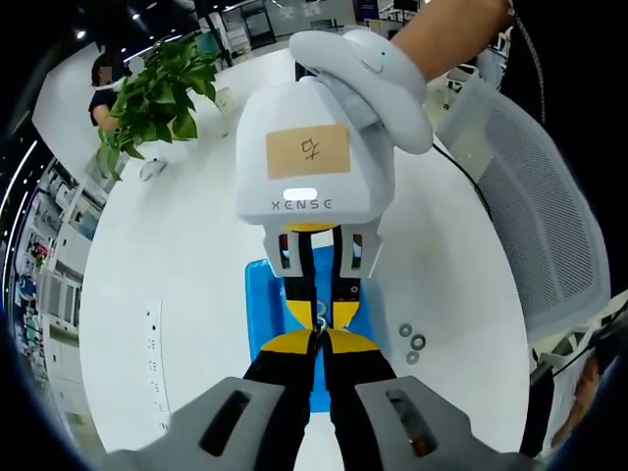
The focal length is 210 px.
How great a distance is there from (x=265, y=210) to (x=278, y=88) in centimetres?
4.5

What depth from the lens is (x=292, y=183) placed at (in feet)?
0.202

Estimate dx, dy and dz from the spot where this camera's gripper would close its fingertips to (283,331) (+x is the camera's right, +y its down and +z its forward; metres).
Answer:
(-0.047, 0.057, 0.115)

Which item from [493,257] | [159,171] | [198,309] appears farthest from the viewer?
[159,171]

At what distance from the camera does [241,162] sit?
63mm

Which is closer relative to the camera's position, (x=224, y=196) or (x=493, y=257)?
(x=493, y=257)

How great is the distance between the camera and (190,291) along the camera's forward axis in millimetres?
278

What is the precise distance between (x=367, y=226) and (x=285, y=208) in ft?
0.271

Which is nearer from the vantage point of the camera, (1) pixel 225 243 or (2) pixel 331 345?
(2) pixel 331 345

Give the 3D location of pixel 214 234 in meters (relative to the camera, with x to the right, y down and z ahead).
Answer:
(-0.178, -0.003, 0.321)

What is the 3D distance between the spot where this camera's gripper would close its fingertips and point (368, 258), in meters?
0.060

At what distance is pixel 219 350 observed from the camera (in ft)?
0.755

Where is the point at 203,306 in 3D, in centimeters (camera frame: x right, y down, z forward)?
(-17.3, 10.6, 26.4)

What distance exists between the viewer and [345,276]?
150mm

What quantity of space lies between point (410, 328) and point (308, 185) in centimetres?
22.2

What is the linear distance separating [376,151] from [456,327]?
24.2 cm

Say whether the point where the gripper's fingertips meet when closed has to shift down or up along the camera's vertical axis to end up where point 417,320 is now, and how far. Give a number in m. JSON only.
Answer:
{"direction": "down", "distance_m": 0.042}

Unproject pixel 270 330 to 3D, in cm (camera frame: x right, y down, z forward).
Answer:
(-5.8, 11.2, 22.4)

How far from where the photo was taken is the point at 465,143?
0.307 metres

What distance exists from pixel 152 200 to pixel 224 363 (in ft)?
1.502

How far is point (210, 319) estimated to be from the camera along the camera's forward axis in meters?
0.253

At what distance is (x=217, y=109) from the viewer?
1.951 feet

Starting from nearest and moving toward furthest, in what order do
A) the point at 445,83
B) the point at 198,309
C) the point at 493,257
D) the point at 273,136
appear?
1. the point at 273,136
2. the point at 493,257
3. the point at 198,309
4. the point at 445,83

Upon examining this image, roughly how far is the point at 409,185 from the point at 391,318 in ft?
0.661

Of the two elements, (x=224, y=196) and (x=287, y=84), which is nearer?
(x=287, y=84)

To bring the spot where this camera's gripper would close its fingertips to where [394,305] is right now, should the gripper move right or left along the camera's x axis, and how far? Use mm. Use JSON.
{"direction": "right", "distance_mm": 87}

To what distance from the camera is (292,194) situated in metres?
0.063
